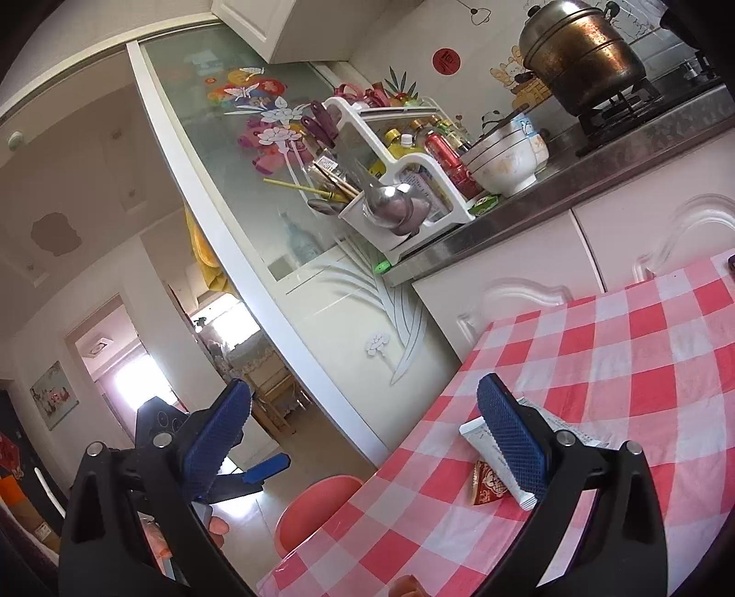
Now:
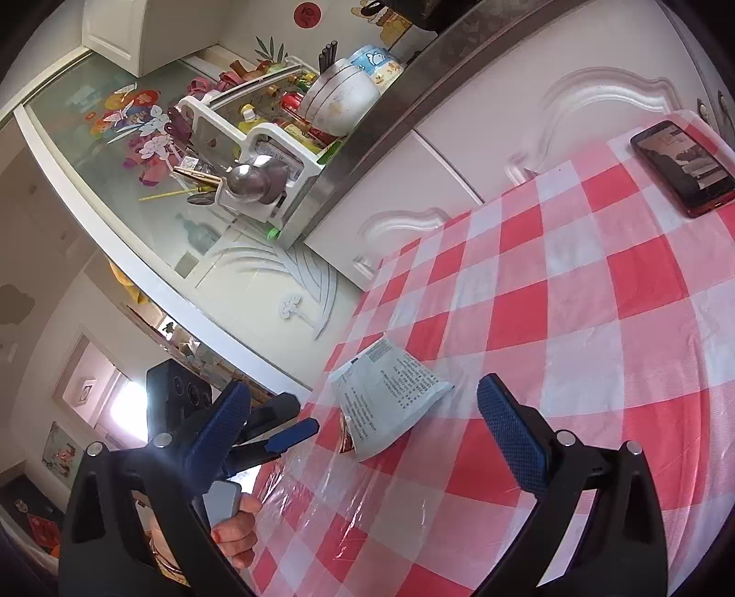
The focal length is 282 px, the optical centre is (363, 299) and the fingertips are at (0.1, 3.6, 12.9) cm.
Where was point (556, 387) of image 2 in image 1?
[687, 440]
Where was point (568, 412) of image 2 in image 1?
[695, 456]
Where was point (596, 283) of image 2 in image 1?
[708, 369]
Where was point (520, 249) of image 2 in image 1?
[649, 337]
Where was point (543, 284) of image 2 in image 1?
[671, 367]
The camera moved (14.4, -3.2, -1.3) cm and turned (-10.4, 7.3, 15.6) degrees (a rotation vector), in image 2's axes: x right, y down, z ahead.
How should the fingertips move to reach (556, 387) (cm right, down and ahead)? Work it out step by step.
Same point in image 1: (687, 440)
Lens distortion: too large to triangulate
Depth by eye ≈ 13.7 cm
Right of the camera ≈ 11.9 cm
Down from the camera ≈ 5.4 cm
From the fingertips = (right, down, depth) - fingertips = (11.9, 5.4, 13.7) - (0.1, 3.6, 12.9) = (11.8, 1.8, 0.8) cm
Would the fingertips close on that exact spot? no
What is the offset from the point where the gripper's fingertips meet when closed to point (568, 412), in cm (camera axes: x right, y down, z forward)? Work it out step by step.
Same point in image 1: (695, 456)
Lens distortion: too large to triangulate
Depth by eye ≈ 12.0 cm
Right of the camera ≈ 11.8 cm
Down from the camera ≈ 6.5 cm
From the fingertips = (right, down, depth) - fingertips = (11.8, 6.5, 12.0) - (0.1, 3.6, 12.9) = (11.7, 2.9, -0.9) cm
Would the fingertips close on that exact spot? no
